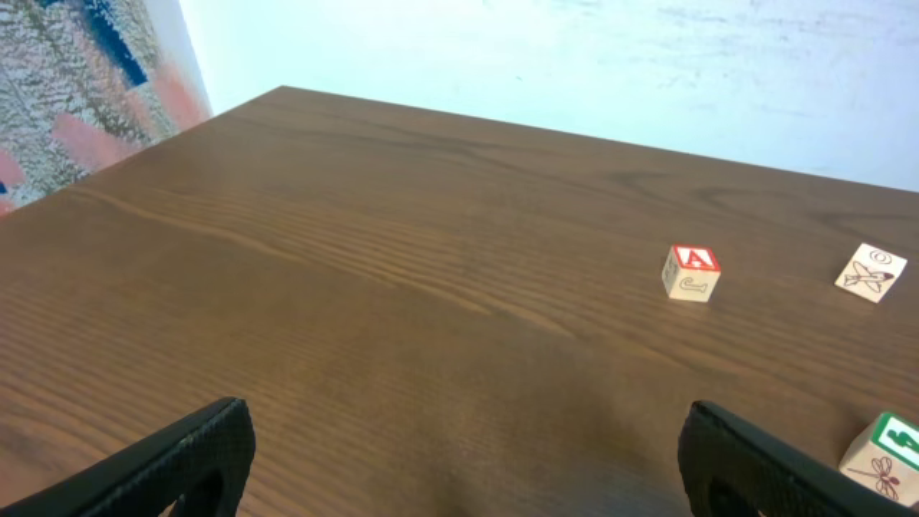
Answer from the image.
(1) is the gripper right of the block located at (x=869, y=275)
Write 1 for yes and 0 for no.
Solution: 0
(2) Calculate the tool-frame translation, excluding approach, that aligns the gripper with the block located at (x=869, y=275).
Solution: 0.312 m right and 0.095 m down
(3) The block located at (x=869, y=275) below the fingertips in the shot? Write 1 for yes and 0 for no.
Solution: 0
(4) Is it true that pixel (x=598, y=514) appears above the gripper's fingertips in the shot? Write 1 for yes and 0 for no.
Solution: 0
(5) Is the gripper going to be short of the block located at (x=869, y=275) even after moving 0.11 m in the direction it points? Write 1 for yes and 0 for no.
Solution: 1
